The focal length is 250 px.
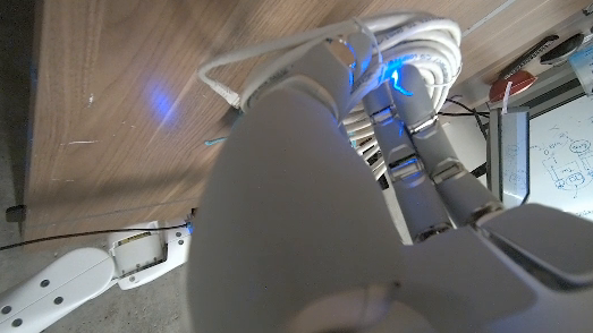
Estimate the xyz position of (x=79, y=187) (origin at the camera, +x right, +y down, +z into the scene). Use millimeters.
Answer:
(-336, 32, 433)

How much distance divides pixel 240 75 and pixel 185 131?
0.132 meters

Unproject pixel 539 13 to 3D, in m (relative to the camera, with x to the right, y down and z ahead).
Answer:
(0.440, -0.256, 0.425)

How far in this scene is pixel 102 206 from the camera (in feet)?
1.765

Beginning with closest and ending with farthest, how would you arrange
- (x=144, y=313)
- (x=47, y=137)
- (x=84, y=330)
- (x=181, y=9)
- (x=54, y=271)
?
(x=181, y=9) < (x=47, y=137) < (x=54, y=271) < (x=84, y=330) < (x=144, y=313)

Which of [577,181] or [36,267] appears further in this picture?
[577,181]

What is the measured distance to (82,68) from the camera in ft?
0.777

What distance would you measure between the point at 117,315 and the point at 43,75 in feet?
2.252

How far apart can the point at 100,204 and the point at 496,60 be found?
35.89 inches

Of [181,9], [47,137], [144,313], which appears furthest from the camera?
[144,313]

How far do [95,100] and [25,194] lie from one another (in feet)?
0.798

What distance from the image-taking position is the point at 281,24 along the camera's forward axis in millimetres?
261

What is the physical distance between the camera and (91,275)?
353 millimetres

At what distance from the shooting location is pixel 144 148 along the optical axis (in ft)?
1.287

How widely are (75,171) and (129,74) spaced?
21.4 cm

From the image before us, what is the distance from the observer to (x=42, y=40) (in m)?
0.207

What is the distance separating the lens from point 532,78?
32.09 inches

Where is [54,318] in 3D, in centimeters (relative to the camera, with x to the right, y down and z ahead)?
(-29.7, 17.6, 33.8)

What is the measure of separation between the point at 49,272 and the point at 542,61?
1343mm

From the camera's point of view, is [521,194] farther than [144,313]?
Yes

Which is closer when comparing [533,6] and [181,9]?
[181,9]

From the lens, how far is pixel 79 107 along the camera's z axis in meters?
0.277

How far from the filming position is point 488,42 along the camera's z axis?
18.29 inches
